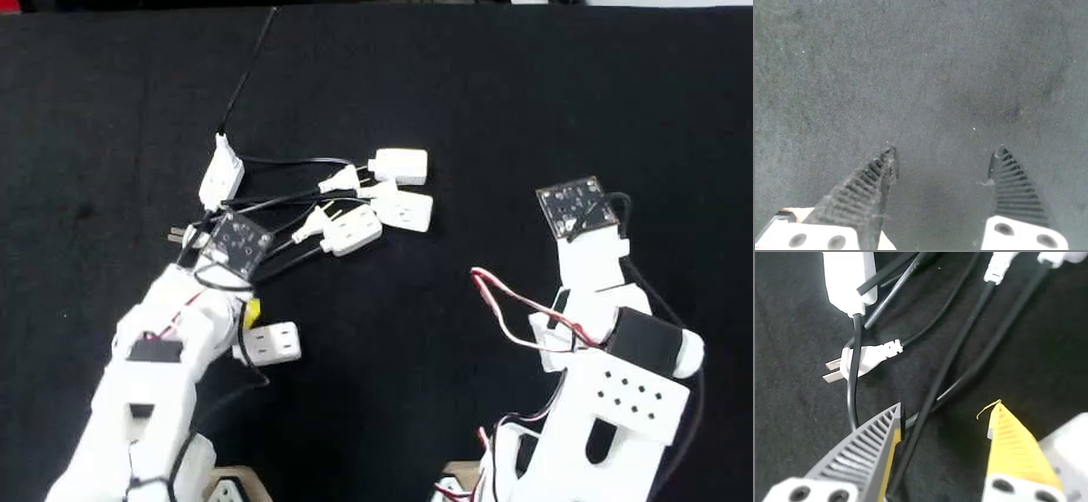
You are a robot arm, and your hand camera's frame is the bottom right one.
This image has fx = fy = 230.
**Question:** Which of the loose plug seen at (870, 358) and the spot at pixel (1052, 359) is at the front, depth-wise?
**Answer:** The spot at pixel (1052, 359).

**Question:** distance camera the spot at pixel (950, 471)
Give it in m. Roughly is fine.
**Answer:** 0.14 metres.

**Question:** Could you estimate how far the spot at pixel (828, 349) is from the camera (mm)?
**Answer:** 184 millimetres.

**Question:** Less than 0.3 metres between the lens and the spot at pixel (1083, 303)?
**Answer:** Yes.

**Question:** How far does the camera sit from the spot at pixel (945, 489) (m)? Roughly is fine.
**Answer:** 0.14 metres.

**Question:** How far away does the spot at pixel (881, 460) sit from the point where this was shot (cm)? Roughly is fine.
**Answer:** 9 centimetres.

